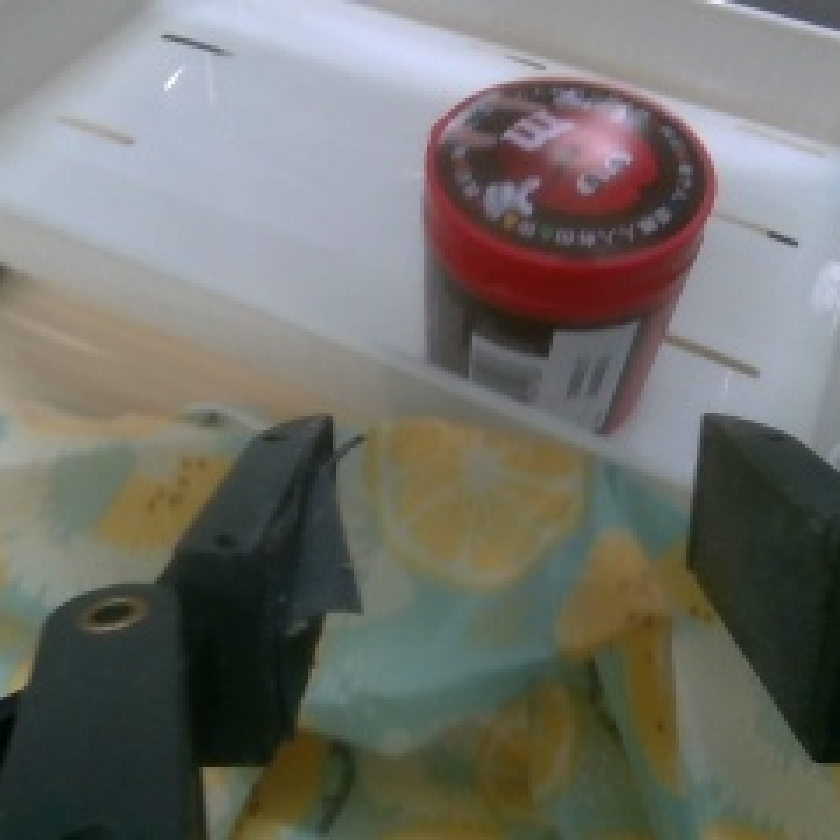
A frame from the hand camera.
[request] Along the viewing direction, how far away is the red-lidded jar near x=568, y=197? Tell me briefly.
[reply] The red-lidded jar near x=568, y=197 appears at a camera distance of 161 millimetres.
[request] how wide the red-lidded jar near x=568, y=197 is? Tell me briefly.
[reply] The red-lidded jar near x=568, y=197 is roughly 60 millimetres across.
